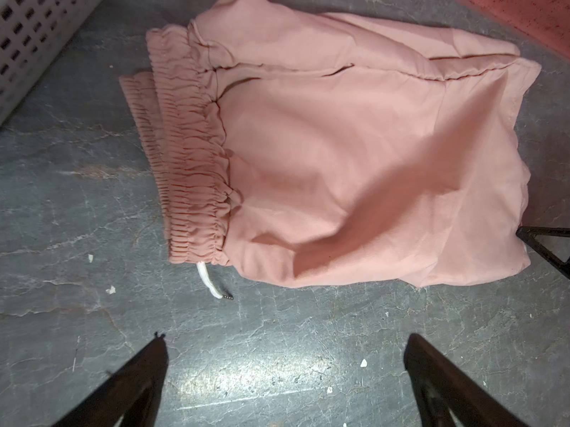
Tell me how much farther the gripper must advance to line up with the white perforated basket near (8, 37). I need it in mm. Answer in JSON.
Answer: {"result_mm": 95}
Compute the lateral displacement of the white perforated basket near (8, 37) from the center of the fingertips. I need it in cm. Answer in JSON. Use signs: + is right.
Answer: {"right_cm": -14.8}
